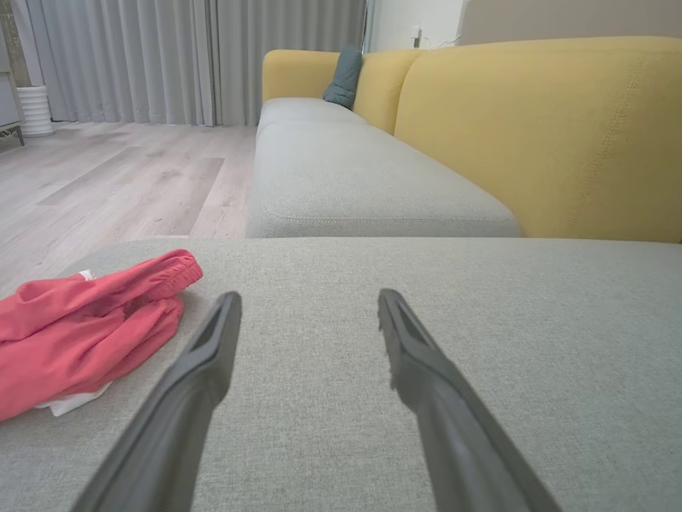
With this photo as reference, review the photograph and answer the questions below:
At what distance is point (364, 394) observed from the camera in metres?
0.248

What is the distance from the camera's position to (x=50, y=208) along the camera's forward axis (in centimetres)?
137.9

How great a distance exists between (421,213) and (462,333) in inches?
16.67

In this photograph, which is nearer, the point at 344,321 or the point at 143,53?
the point at 344,321

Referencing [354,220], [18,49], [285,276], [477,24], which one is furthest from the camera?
[18,49]

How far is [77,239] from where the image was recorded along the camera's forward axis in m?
1.158

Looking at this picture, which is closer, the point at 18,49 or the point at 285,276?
the point at 285,276

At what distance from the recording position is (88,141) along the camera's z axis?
98.99 inches

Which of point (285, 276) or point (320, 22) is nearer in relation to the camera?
point (285, 276)

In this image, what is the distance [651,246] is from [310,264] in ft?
1.837

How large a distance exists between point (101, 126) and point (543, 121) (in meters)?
3.716

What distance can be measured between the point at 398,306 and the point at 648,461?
0.257 metres

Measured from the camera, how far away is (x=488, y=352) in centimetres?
29.6

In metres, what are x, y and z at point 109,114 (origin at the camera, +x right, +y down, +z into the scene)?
(-2.305, -1.426, 3.274)

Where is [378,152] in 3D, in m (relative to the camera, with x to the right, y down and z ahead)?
(0.106, -0.300, 1.035)

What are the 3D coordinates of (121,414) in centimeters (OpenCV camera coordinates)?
(-14.7, 10.7, 21.4)

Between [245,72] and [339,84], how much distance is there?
1497 millimetres

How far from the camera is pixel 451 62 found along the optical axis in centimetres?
119.8

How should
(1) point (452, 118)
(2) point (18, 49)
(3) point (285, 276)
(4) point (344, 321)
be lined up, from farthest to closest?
(2) point (18, 49) → (1) point (452, 118) → (3) point (285, 276) → (4) point (344, 321)

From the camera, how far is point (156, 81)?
3.238 metres

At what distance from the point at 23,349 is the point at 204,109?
12.199ft

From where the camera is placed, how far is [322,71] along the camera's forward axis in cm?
260.9

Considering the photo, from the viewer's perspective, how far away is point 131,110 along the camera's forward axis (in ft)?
10.846
